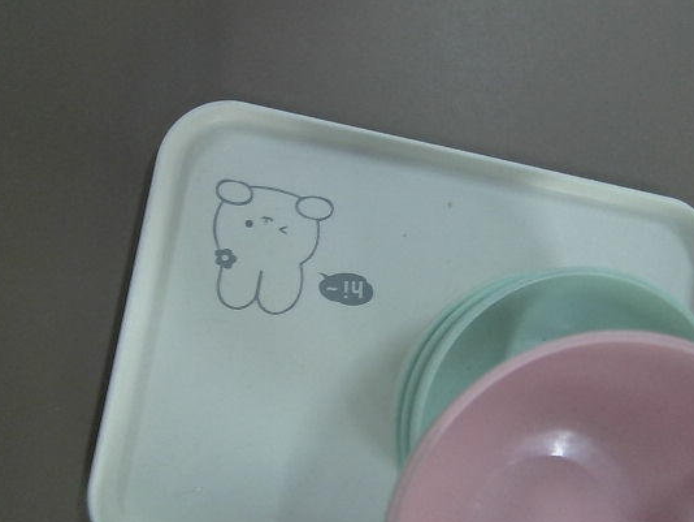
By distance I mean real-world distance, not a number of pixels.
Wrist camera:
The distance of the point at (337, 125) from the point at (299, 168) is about 0.028 meters.
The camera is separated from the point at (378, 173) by 0.313 meters.
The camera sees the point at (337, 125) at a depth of 0.304 meters.
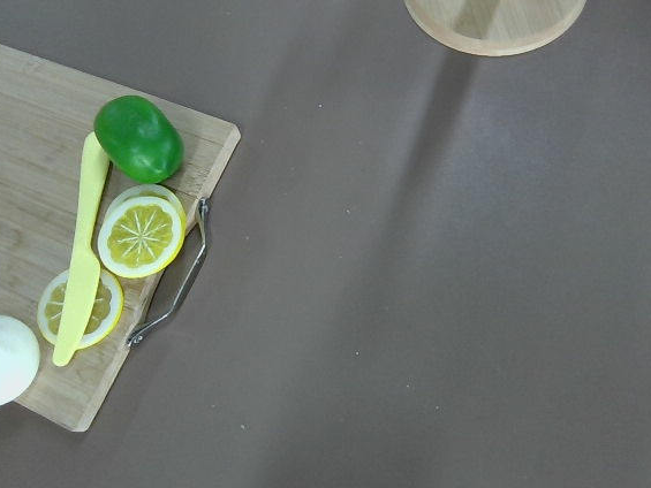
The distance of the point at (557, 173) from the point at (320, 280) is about 0.188 meters.
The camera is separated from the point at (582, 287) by 0.356 meters.
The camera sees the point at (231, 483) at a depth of 0.341 meters.
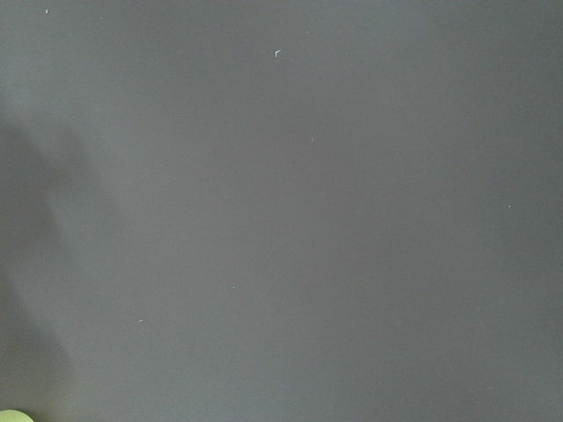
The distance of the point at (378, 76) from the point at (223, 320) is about 0.257 meters.
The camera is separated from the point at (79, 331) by 0.371 meters.
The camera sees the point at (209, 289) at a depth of 0.367 meters.
